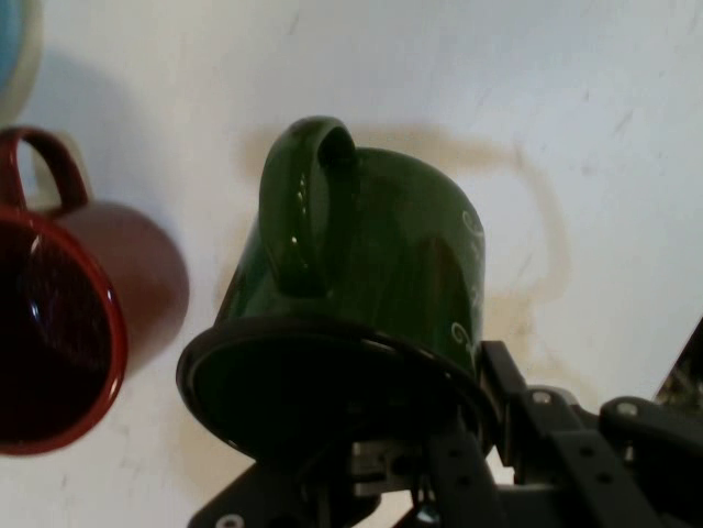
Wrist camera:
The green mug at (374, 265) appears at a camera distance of 15.1 cm.
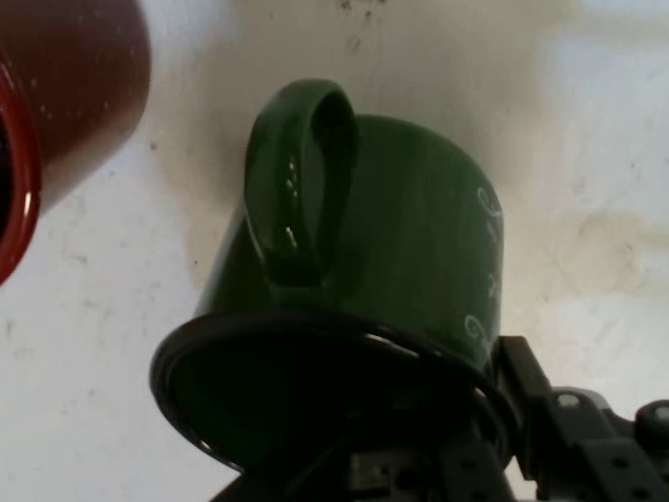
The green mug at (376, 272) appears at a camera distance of 14.8 cm.
